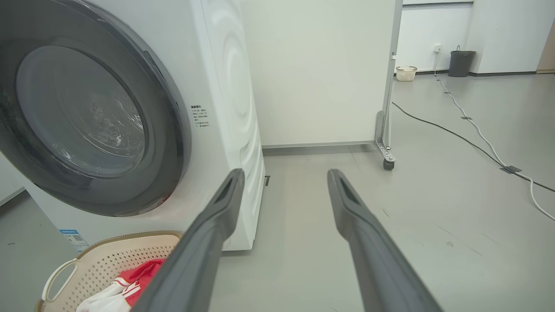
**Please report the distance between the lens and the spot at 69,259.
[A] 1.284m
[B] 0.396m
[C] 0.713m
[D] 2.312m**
[C]

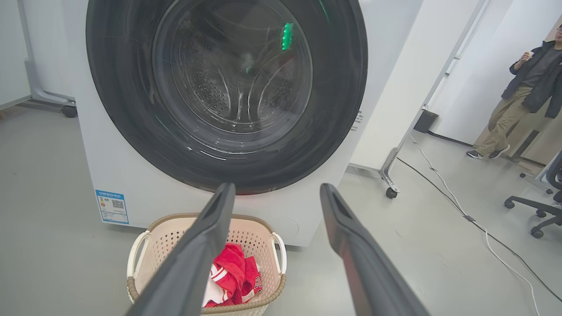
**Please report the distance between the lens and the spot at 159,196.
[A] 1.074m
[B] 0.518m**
[B]

